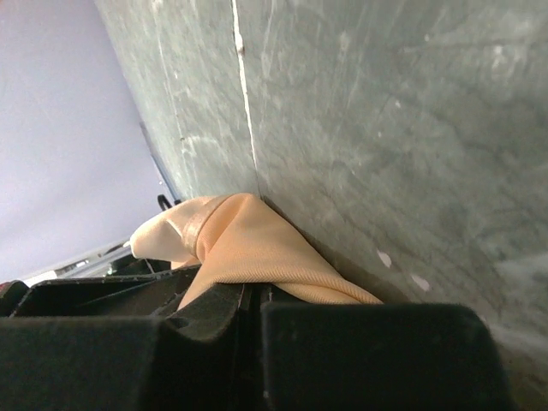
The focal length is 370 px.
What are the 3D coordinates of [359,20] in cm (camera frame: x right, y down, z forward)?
(1.4, -2.9, 5.8)

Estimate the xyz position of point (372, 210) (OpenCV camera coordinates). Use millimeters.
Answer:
(21, 1, 79)

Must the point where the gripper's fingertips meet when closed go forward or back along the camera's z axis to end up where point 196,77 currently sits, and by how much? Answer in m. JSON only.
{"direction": "forward", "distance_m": 0.021}

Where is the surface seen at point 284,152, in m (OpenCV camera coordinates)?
(0.003, -0.016, 0.111)

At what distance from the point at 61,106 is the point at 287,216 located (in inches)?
23.73

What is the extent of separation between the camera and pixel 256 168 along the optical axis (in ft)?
0.476

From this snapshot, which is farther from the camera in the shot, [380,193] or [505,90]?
[380,193]

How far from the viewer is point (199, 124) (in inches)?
8.31

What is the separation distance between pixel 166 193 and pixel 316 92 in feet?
2.470

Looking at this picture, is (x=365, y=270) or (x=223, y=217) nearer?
(x=365, y=270)

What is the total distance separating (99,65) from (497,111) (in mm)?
655

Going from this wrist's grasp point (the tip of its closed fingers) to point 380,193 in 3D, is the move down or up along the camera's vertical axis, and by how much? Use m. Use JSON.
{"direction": "up", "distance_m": 0.020}

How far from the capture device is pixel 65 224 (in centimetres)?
76.1

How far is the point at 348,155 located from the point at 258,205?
2.77 inches

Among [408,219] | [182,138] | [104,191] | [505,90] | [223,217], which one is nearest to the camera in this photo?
[505,90]

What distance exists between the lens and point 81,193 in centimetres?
73.1

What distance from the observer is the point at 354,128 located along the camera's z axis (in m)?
0.072

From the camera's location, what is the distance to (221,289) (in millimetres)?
95

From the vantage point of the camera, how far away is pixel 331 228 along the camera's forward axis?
0.338 ft

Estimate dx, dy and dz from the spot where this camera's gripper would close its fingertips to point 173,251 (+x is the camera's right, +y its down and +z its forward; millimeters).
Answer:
(-43, 3, 22)

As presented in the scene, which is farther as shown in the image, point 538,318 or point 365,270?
point 365,270

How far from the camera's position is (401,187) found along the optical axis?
67 mm

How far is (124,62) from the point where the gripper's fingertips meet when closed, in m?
0.435

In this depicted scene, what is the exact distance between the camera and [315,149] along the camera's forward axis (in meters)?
0.091

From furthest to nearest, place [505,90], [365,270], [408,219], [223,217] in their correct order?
[223,217]
[365,270]
[408,219]
[505,90]

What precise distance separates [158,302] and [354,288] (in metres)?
0.092
